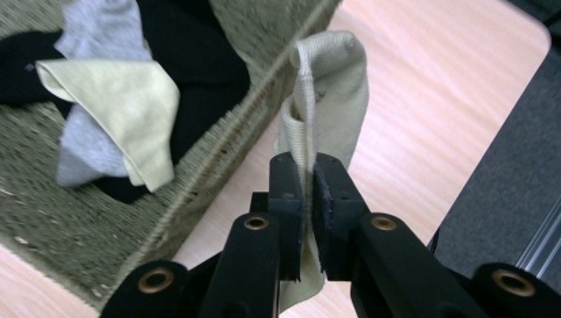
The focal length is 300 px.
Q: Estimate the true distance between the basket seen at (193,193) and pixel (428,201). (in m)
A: About 0.234 m
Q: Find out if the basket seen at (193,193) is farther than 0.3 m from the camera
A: Nope
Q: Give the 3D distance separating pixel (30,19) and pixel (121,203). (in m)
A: About 0.213 m
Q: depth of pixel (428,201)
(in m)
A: About 0.298 m
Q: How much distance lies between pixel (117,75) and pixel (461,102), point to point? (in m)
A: About 0.337 m
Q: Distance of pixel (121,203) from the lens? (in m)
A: About 0.283 m
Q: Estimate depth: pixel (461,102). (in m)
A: About 0.309 m
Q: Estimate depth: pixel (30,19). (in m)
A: About 0.298 m
